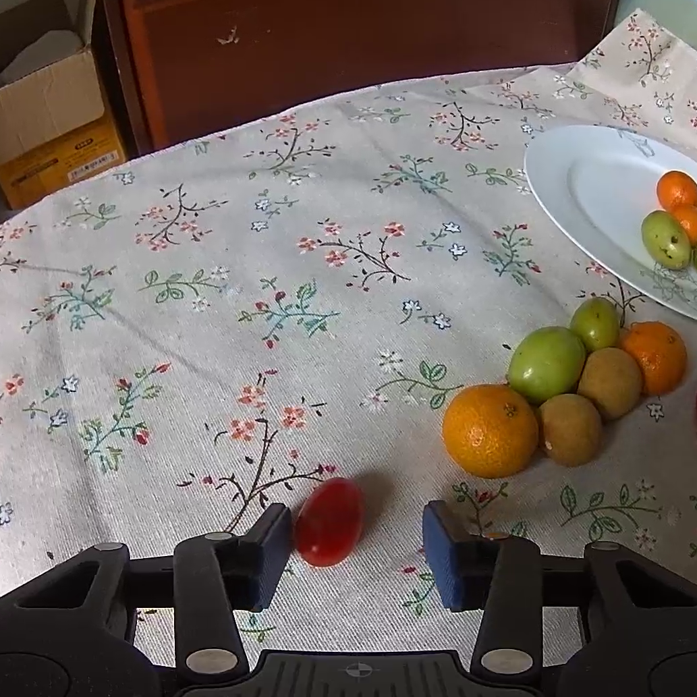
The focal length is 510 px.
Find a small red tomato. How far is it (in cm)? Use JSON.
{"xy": [327, 528], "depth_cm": 15.4}
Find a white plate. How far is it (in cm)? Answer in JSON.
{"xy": [594, 178], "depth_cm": 29.0}
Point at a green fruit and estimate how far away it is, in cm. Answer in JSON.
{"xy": [548, 361], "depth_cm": 18.5}
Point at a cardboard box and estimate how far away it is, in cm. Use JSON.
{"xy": [46, 132], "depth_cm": 33.5}
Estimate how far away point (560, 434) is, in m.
0.170
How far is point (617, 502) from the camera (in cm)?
17.4
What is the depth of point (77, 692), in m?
0.047
